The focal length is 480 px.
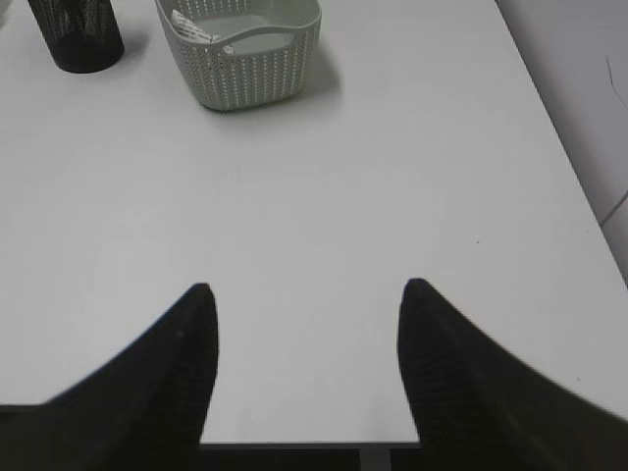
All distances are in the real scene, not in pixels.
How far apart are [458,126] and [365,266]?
20.0cm

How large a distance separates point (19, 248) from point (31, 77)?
0.760 ft

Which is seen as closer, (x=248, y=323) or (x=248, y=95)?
(x=248, y=323)

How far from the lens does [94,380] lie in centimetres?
7.7

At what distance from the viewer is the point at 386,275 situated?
38.6 cm

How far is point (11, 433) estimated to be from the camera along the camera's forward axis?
63 mm

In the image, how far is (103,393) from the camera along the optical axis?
0.240 feet

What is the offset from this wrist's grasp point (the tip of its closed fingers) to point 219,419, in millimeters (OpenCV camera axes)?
(-62, 107, 196)

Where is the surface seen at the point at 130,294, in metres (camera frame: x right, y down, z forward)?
(-0.142, 0.059, 0.370)

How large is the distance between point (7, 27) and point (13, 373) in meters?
0.446

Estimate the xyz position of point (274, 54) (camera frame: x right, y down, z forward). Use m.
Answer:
(-0.039, -0.151, 0.447)

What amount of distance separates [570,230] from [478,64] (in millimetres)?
236

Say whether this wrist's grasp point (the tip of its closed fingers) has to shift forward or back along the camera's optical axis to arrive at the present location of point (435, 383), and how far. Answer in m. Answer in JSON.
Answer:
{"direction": "back", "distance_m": 0.026}

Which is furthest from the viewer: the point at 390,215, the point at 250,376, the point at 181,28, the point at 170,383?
the point at 181,28

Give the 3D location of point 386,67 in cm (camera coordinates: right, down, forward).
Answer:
(8.0, -17.1, 55.1)

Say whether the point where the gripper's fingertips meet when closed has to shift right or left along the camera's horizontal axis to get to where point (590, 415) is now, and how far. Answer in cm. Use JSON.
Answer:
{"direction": "right", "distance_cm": 3.9}

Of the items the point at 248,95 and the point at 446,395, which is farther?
the point at 248,95

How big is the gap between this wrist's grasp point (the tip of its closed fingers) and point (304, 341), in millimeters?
238

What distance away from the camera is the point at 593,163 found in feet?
1.504

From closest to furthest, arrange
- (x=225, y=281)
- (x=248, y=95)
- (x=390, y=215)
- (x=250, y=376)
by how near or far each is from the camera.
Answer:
1. (x=250, y=376)
2. (x=225, y=281)
3. (x=390, y=215)
4. (x=248, y=95)

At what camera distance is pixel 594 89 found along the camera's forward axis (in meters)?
0.454

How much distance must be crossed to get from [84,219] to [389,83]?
0.338 meters

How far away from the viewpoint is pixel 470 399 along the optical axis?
0.077 meters

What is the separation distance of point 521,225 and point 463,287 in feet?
0.288

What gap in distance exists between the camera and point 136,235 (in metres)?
0.403

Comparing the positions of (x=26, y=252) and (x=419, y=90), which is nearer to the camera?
(x=26, y=252)

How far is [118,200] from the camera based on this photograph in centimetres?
42.5
